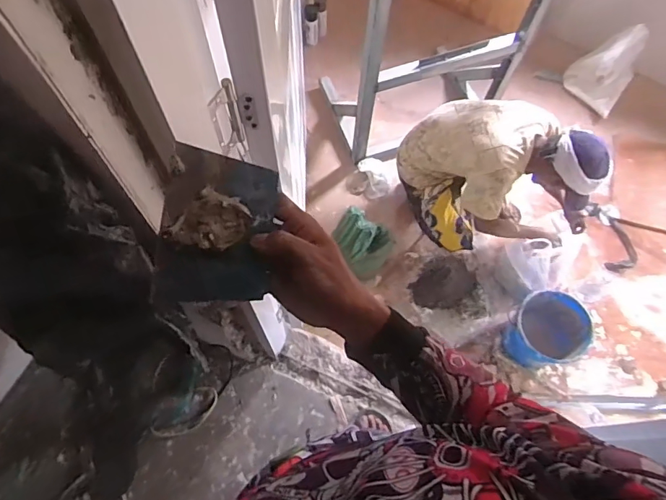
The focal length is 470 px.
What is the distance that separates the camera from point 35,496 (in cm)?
130.9

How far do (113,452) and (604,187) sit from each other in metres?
2.185

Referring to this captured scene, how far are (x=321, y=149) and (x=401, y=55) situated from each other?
0.708 m

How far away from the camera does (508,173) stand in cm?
154.9

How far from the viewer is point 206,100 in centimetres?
49.6

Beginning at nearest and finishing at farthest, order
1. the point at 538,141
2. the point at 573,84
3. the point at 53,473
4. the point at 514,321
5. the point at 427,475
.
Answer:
the point at 427,475 → the point at 53,473 → the point at 538,141 → the point at 514,321 → the point at 573,84

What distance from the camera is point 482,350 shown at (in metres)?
1.860

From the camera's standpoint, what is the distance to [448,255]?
1911 millimetres

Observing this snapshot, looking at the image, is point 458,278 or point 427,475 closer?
point 427,475

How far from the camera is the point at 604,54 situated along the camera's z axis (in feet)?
7.009

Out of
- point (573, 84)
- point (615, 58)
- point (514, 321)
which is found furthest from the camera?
point (573, 84)

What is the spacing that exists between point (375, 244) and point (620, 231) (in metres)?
1.303

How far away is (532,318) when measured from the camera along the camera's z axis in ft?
5.490

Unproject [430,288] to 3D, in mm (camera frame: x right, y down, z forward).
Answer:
(387, 153, 1848)

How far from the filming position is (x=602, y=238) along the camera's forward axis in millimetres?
2087

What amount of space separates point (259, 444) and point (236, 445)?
0.226 feet

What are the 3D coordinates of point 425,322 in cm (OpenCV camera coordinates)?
(35.7, 28.1, 180.9)

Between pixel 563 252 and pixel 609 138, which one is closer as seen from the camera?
pixel 563 252

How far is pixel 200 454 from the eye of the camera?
4.527 ft

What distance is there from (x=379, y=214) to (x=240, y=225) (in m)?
1.818

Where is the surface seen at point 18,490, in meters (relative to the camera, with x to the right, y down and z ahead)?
(-0.878, 0.670, 1.303)

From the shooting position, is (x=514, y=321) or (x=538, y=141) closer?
(x=538, y=141)

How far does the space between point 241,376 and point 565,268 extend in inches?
56.72
